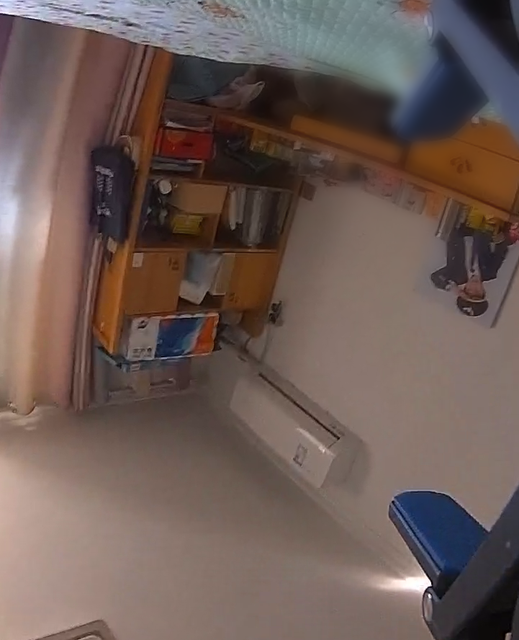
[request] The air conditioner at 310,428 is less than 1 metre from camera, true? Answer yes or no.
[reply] no
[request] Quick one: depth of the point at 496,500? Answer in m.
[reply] 2.26 metres
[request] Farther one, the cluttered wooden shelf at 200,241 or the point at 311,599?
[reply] the cluttered wooden shelf at 200,241
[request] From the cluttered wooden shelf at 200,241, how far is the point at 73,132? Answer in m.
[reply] 0.88 metres
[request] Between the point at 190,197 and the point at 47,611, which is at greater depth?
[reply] the point at 190,197
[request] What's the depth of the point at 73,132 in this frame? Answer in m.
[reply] 2.27 metres
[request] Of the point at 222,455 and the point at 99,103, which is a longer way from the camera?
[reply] the point at 222,455
